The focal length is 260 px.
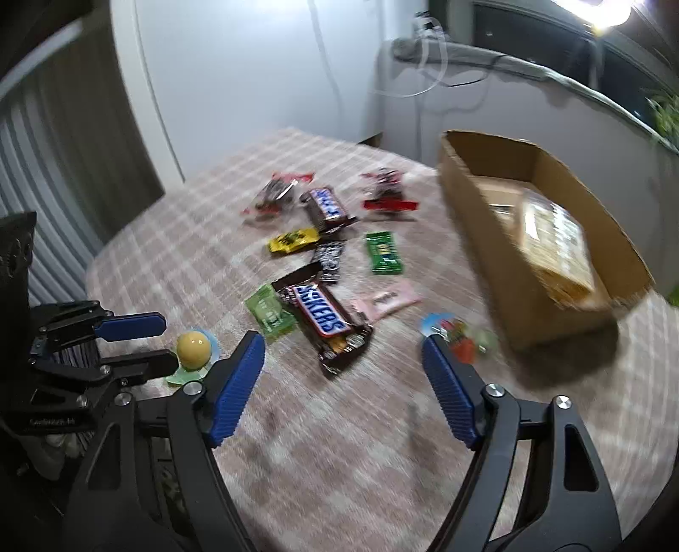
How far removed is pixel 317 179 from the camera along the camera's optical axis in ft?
1.035

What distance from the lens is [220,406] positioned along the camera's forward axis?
0.065 m

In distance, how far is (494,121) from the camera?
0.495 m

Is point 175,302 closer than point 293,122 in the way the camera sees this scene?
Yes

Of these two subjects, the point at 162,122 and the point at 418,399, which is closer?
the point at 418,399

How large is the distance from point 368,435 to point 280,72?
1.872ft

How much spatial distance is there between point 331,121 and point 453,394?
0.647 meters

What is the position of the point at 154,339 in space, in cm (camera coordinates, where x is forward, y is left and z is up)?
(17.4, 15.7, -6.0)

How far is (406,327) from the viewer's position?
0.576ft

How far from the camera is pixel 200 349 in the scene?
0.514 ft

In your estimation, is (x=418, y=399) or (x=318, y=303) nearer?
(x=418, y=399)

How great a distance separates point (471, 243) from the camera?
0.728 feet

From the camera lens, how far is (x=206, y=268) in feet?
0.739

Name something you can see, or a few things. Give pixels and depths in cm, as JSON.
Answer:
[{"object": "box", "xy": [504, 271], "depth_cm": 15.7}, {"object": "bread pack", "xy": [556, 251], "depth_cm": 15.6}]

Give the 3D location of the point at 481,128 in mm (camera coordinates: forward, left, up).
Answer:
(534, -359, 359)

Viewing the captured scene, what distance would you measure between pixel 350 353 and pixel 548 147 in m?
0.657

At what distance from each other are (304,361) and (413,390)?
72 millimetres

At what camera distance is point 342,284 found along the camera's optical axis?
0.206m
